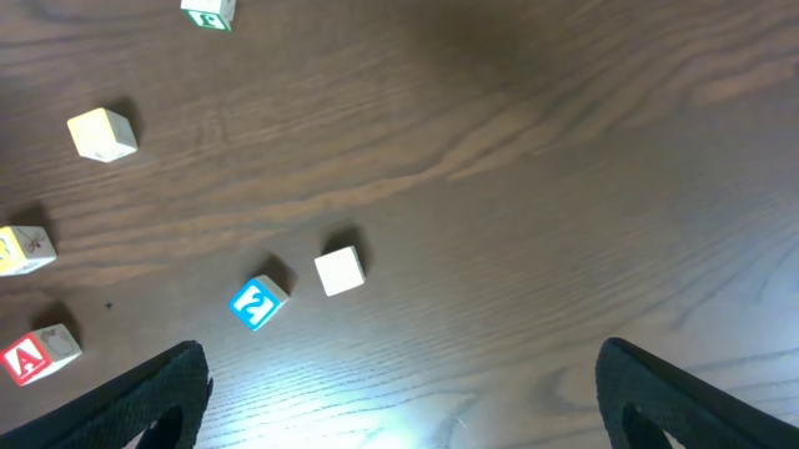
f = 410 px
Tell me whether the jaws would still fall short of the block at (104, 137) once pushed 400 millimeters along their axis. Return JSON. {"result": false}
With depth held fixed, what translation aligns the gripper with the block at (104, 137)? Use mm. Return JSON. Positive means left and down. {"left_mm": 225, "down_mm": -3}
